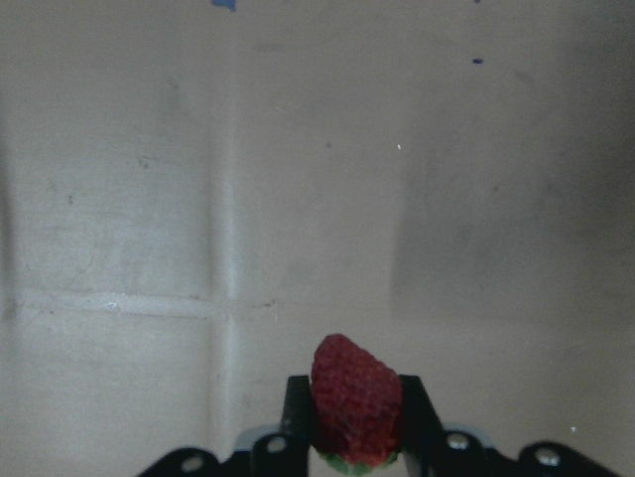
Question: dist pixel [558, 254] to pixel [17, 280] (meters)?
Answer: Approximately 0.254 meters

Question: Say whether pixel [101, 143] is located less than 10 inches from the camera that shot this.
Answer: Yes

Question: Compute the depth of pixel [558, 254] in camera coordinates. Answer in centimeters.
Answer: Approximately 21.2 centimeters

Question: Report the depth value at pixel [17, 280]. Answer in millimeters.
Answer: Approximately 219 millimeters

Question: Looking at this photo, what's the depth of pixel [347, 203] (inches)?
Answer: Approximately 8.2 inches

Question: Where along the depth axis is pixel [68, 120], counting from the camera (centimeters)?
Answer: Approximately 20.2 centimeters

